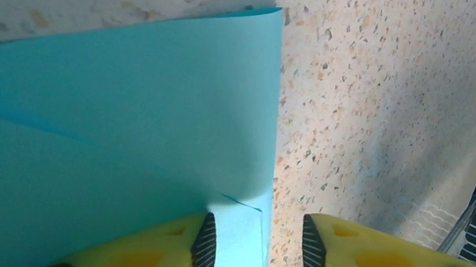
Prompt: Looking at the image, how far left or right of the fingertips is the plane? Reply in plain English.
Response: The horizontal offset in the image from the tool tip to the plane is 23 millimetres left.

